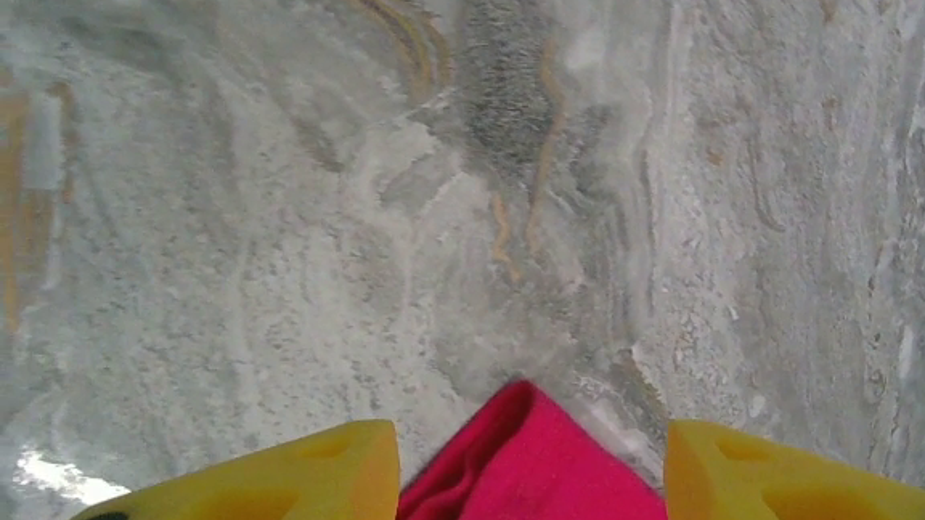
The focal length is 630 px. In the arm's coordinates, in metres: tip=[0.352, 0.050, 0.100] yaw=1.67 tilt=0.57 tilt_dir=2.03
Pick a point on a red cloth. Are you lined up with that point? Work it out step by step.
Red cloth: pixel (522, 512)
Going straight down, the gripper lands at: (359, 281)
Error right in the picture ≈ 0.048 m
Error up in the picture ≈ -0.091 m
Picture right, in the arm's axes = (cos(yaw), sin(yaw)) = (cos(1.67), sin(1.67)) = (-0.099, 0.995)
Picture up, in the arm's axes = (-sin(yaw), cos(yaw)) = (-0.995, -0.099)
Move = error right · picture right + error up · picture up = 0.048 · (-0.099, 0.995) + (-0.091) · (-0.995, -0.099) = (0.086, 0.057) m
New position = tip + move = (0.352, 0.050) + (0.086, 0.057) = (0.438, 0.107) m
Distance to move = √(0.086² + 0.057²) = 0.103 m
Lined up (within 0.02 m)? 0.103 ≥ 0.02, so no
